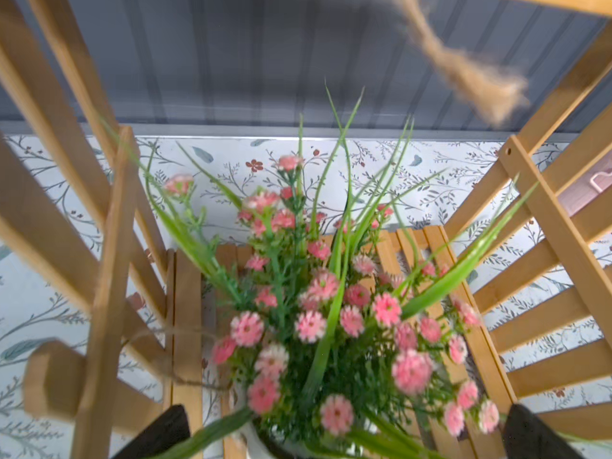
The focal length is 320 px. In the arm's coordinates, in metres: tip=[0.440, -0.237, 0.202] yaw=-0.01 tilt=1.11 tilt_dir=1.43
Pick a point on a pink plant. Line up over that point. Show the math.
Pink plant: at (337, 414)
Going straight down, the gripper lands at: (337, 424)
Error right in the image ≈ 0.000 m
Error up in the image ≈ 0.003 m
Image right, in the arm's axes = (cos(yaw), sin(yaw)) = (cos(-0.01), sin(-0.01)) = (1.000, -0.010)
Image up, in the arm's axes = (-sin(yaw), cos(yaw)) = (0.010, 1.000)
Move = error right · image right + error up · image up = 0.000 · (1.000, -0.010) + 0.003 · (0.010, 1.000) = (0.000, 0.003) m
New position = tip + move = (0.440, -0.237) + (0.000, 0.003) = (0.440, -0.234) m
Length of the move = √(0.000² + 0.003²) = 0.003 m
Lined up before moving (within 0.02 m)? 0.003 < 0.02, so yes
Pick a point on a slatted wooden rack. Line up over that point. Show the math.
Slatted wooden rack: at (92, 388)
Going straight down, the gripper lands at: (337, 424)
Error right in the image ≈ -0.083 m
Error up in the image ≈ 0.012 m
Image right, in the arm's axes = (cos(yaw), sin(yaw)) = (cos(-0.01), sin(-0.01)) = (1.000, -0.010)
Image up, in the arm's axes = (-sin(yaw), cos(yaw)) = (0.010, 1.000)
Move = error right · image right + error up · image up = -0.083 · (1.000, -0.010) + 0.012 · (0.010, 1.000) = (-0.083, 0.013) m
New position = tip + move = (0.440, -0.237) + (-0.083, 0.013) = (0.357, -0.224) m
Length of the move = √((-0.083)² + 0.013²) = 0.084 m
Lined up before moving (within 0.02 m)? 0.084 ≥ 0.02, so no
